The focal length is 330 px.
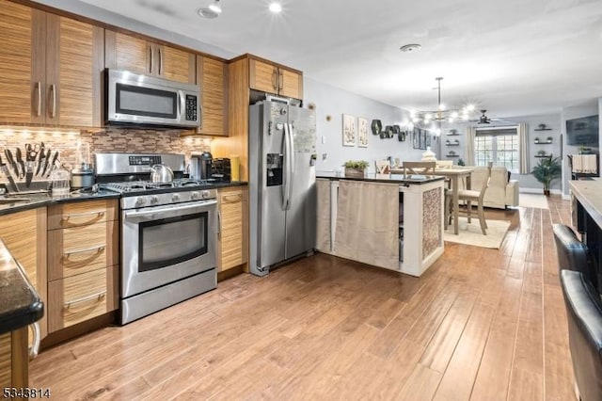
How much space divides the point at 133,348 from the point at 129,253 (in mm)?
642

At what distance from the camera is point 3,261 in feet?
2.52

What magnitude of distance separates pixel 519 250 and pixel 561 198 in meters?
6.74

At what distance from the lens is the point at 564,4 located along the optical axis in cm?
283

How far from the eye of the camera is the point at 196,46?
353cm

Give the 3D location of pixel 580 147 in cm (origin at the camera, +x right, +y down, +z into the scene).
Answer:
(704, -134, 824)

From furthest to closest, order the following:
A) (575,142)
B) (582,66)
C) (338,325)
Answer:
1. (575,142)
2. (582,66)
3. (338,325)

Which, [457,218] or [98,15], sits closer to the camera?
[98,15]

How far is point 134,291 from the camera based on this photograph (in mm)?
2338

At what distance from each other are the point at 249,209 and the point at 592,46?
443 cm

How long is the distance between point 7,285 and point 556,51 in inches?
212

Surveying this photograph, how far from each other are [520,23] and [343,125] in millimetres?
3130

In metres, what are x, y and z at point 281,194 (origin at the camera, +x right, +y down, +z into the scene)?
(-0.20, -0.06, 3.39)

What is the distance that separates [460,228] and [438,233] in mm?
1718

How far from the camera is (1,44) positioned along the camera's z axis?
2.03 m

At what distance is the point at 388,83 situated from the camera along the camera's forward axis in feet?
18.3

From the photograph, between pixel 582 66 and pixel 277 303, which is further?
pixel 582 66

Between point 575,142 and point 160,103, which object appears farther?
point 575,142

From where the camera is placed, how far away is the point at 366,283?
3.03 metres

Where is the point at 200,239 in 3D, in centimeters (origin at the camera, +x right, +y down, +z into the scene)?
(-86, 33, 280)

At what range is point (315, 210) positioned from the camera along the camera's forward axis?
3.93m

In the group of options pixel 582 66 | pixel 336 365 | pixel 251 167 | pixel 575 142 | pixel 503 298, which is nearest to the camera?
pixel 336 365

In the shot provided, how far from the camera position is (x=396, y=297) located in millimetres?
2711
